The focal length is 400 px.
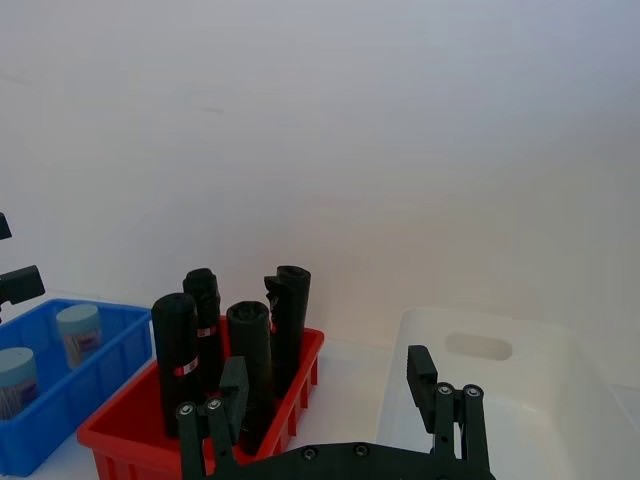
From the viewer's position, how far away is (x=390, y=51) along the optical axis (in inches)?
19.28

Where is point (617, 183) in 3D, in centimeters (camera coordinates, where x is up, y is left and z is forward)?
(6.8, -35.5, 46.3)

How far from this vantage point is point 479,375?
507mm

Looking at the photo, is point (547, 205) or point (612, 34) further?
point (547, 205)

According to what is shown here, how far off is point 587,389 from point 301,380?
0.296m

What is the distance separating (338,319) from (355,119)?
31.2 cm

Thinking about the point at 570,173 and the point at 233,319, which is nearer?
the point at 233,319

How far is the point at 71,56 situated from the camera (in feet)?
2.040

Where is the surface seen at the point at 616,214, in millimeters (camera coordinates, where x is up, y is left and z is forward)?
(32, -362, 474)

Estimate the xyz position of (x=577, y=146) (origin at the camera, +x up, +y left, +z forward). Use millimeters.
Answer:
(112, -308, 463)

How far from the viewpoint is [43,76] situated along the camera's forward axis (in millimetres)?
649

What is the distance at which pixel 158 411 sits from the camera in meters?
0.455

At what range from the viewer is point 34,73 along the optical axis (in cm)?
65.1

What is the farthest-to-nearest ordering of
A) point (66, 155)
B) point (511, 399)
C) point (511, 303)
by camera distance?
point (66, 155) > point (511, 303) > point (511, 399)

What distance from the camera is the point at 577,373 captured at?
421 mm

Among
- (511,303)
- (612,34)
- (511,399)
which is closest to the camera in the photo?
(612,34)

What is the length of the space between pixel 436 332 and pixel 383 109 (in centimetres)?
29.8

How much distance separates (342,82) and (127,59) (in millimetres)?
340

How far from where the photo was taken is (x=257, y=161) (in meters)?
0.590

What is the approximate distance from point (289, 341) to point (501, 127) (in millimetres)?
371

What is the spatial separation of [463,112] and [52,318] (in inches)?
25.83

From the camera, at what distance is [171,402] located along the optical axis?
41.9cm

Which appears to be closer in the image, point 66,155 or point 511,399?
point 511,399
